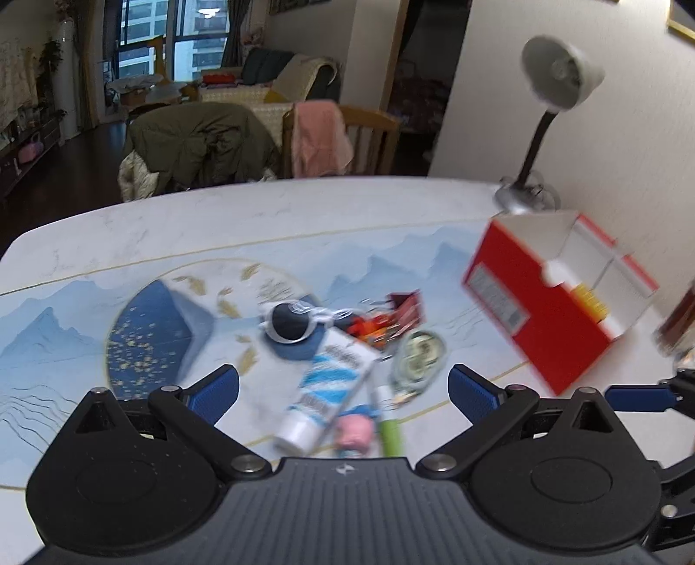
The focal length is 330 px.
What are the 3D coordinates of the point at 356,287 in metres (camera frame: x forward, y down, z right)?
(0.402, -0.003, 0.014)

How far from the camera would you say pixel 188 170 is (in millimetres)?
1059

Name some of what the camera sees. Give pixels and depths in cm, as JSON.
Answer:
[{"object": "red box", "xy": [552, 304], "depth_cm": 30.5}]

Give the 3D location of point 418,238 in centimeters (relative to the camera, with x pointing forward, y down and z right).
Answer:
(50.6, -8.2, 11.7)

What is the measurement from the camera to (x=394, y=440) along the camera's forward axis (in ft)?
0.808

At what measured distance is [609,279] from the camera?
43.7 centimetres

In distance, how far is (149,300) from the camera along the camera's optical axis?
33.5cm

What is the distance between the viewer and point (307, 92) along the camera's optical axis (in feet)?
5.830

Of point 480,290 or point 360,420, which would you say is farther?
point 480,290

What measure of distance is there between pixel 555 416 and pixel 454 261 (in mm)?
423

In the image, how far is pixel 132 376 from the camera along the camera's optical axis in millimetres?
263

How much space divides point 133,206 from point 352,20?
1882 mm

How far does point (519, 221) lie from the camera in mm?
399

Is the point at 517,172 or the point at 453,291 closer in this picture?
the point at 453,291

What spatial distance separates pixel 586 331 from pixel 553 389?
0.282 feet

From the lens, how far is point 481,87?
0.918 metres

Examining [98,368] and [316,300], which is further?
[316,300]

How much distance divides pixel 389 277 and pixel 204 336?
24.3 cm
